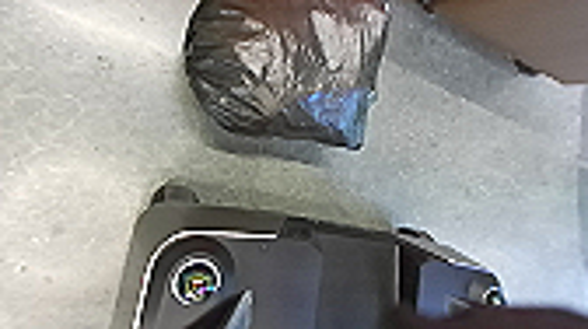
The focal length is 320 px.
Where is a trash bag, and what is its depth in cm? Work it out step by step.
Location: (281, 71)
Edge pixels: (188, 50), (376, 76)
Apparent span = √((376 - 188)² + (76 - 50)²) = 190 px
Real span ≈ 31.4 cm
Depth = focal length · real span / apparent span = 320 · 31.4 / 190 = 52.9 cm
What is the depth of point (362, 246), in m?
0.551
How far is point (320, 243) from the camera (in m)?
0.511
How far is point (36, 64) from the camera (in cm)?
54.8
